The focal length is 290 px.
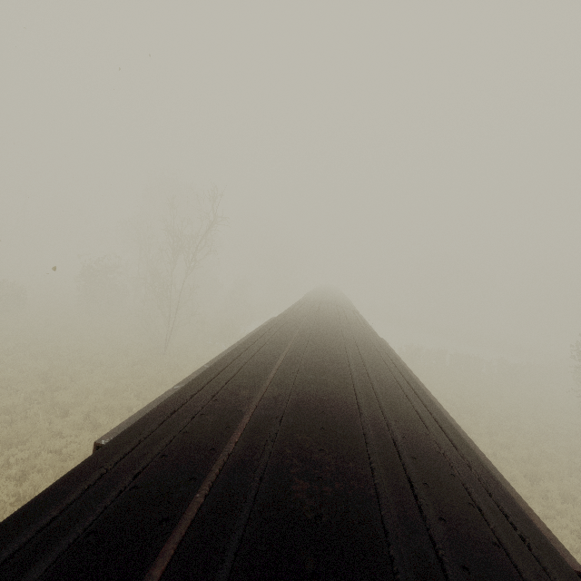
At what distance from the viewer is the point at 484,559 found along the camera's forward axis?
5.69 feet

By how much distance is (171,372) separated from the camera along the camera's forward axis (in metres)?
16.6

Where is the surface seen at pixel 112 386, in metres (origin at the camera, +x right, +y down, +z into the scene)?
(-8.47, 4.55, 13.79)

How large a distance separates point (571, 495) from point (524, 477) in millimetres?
1615

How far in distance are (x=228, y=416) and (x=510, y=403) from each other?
2528 centimetres

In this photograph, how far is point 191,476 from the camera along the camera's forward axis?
6.48ft

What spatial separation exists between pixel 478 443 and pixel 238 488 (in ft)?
52.6

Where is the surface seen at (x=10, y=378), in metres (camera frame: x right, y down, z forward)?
(-12.27, 3.84, 12.73)

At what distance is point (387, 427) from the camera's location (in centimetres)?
307

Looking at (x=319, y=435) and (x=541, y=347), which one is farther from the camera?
(x=541, y=347)

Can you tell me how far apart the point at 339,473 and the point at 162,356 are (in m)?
18.0

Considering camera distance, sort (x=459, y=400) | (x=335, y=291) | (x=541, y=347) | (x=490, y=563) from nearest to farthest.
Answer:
(x=490, y=563) → (x=459, y=400) → (x=335, y=291) → (x=541, y=347)

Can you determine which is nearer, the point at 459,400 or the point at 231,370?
the point at 231,370

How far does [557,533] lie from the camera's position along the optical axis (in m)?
8.80

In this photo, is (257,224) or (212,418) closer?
(212,418)

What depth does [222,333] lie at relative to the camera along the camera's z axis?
79.6 feet

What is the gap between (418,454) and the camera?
2.72 meters

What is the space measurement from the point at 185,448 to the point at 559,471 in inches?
695

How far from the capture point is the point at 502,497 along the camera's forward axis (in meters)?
2.51

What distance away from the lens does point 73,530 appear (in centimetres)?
153

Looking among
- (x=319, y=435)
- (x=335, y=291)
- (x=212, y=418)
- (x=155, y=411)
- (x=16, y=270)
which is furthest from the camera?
(x=16, y=270)
